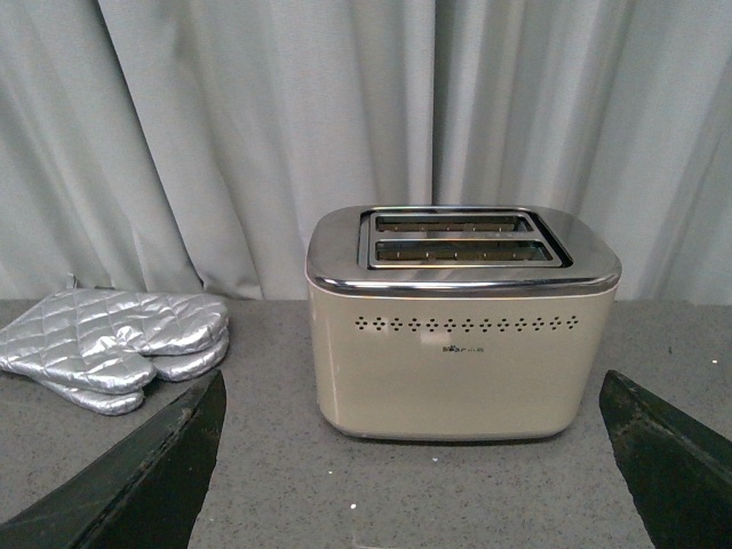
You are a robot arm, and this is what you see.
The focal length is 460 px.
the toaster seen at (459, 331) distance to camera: 34.3 cm
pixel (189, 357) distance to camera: 50.2 cm
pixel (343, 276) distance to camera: 33.8 cm
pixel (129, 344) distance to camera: 49.6 cm
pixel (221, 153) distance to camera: 55.4 cm
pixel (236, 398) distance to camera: 47.7 cm
